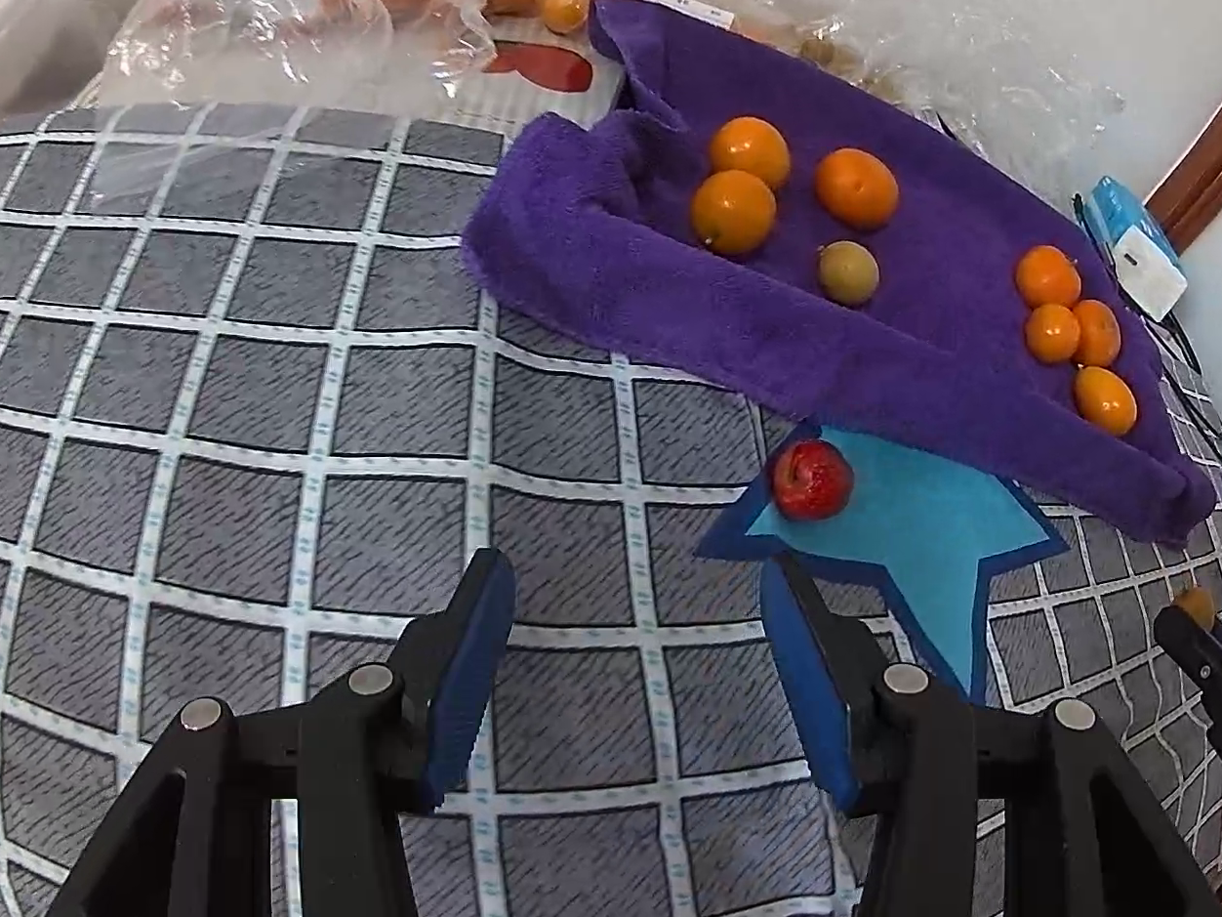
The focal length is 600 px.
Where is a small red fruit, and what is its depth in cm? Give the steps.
Position in the image: (812, 479)
Endpoints: (770, 479), (853, 479)
Apparent size = 853 - 770 = 83 px
Real size: about 2.4 cm
Depth = focal length * real size / apparent size = 600 * 2.4 / 83 = 17.3 cm
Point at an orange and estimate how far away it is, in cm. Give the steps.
Position in the image: (731, 206)
Endpoints: (698, 188), (766, 236)
Apparent size = sqrt((766 - 698)^2 + (236 - 188)^2) = 83 px
Real size: about 3.0 cm
Depth = focal length * real size / apparent size = 600 * 3.0 / 83 = 21.7 cm
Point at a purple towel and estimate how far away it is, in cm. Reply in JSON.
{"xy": [579, 236], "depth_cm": 15.7}
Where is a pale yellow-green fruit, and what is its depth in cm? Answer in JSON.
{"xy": [850, 276], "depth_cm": 21.2}
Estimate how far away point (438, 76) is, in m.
0.191
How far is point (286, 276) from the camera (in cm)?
15.8
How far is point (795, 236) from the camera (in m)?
0.239
